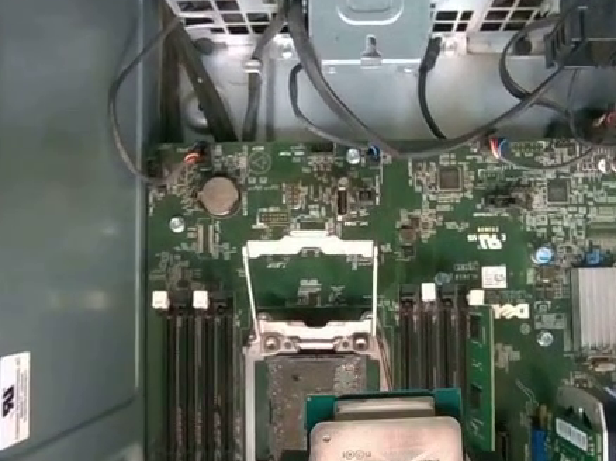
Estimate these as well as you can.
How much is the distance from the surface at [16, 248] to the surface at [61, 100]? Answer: They're about 6.6 cm apart.
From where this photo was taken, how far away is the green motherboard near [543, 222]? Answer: Roughly 28.9 cm.
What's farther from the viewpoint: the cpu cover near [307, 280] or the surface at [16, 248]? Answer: The cpu cover near [307, 280], it's more distant.
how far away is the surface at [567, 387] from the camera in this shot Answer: That's 24.8 cm.
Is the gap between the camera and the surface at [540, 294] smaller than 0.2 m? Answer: no
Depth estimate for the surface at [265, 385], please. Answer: 29.1 cm or so.
